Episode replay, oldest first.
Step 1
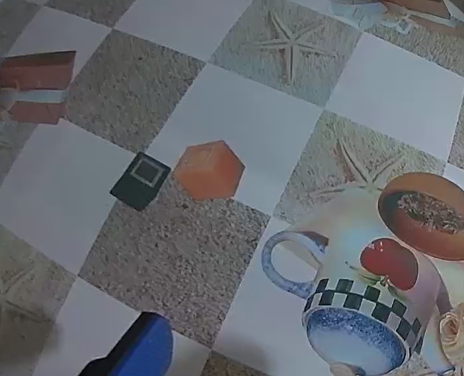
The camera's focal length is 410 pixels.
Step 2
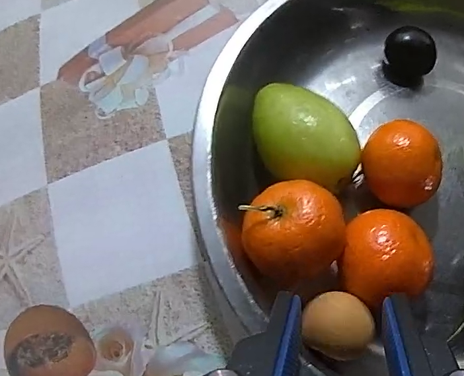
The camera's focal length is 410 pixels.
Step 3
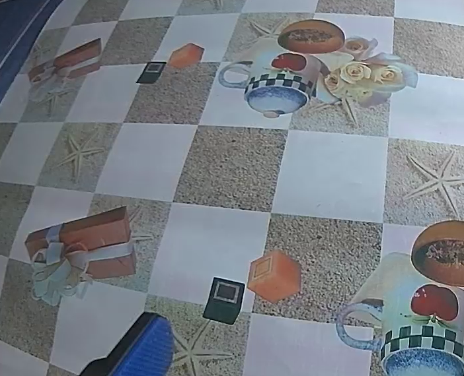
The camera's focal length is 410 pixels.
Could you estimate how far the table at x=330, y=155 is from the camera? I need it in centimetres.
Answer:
Approx. 25.4cm.
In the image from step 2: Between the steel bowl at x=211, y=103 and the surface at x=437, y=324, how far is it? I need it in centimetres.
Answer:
Approx. 13.5cm.
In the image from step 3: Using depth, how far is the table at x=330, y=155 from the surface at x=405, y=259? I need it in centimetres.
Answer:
Approx. 8.3cm.
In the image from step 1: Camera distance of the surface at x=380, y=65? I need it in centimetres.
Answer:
Approx. 20.5cm.
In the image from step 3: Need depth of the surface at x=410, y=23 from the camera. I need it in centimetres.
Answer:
Approx. 29.0cm.
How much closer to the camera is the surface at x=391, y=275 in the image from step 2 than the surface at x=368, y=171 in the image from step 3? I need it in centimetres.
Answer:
11.0cm.
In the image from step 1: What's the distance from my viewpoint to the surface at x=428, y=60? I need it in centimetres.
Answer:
Approx. 20.6cm.
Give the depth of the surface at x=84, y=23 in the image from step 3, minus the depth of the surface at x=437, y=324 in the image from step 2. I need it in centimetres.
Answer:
24.7cm.
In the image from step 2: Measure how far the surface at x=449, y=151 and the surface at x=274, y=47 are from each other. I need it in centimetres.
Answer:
Approx. 10.1cm.
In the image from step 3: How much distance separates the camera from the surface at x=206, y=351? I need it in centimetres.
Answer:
Approx. 21.5cm.
